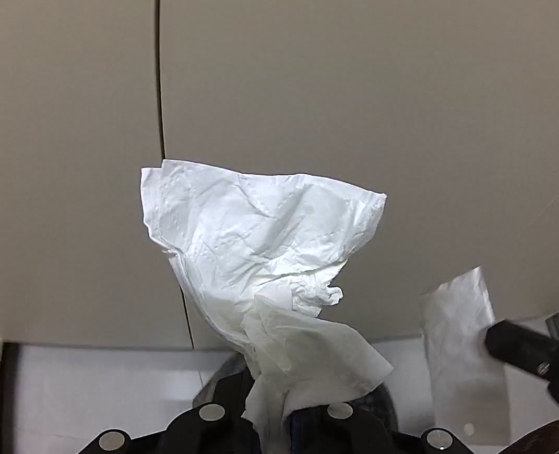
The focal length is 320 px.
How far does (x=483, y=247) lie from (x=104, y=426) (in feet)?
2.443

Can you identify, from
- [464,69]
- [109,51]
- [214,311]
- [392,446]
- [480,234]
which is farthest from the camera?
[480,234]

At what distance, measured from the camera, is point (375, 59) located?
0.156 meters

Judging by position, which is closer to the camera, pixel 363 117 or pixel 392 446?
pixel 392 446

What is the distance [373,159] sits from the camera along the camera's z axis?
220mm

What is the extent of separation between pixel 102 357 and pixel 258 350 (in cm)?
68.1

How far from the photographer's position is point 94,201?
219 millimetres

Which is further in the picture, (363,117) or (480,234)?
(480,234)

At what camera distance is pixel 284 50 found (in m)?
0.150

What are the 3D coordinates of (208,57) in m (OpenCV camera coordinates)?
(-0.036, -0.090, 0.148)

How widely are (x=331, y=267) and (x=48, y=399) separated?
2.441ft

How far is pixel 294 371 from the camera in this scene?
0.247ft

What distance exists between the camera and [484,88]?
16.6 cm

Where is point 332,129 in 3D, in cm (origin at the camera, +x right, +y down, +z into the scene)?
(3.3, -6.2, 19.7)

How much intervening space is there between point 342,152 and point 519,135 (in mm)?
150

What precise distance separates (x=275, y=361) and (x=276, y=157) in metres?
0.158

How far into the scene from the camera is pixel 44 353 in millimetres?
551

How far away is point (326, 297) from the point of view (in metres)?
0.094

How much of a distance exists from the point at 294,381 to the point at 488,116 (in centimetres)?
21.8

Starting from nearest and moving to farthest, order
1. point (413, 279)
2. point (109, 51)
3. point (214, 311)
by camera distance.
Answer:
1. point (214, 311)
2. point (109, 51)
3. point (413, 279)

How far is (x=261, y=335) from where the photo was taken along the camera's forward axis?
0.078 metres

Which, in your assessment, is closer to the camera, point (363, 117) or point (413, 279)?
point (363, 117)

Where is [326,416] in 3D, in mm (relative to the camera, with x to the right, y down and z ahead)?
(12, 46, 68)
